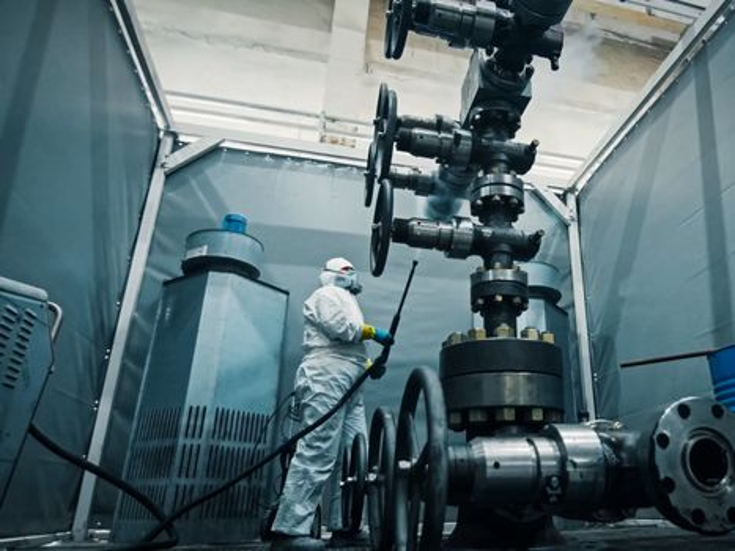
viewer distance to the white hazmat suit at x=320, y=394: 3.74m
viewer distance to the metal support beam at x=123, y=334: 4.19m
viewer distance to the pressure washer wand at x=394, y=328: 3.44m
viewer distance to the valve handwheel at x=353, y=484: 2.90m
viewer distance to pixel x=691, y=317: 3.61m
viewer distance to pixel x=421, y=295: 4.82m
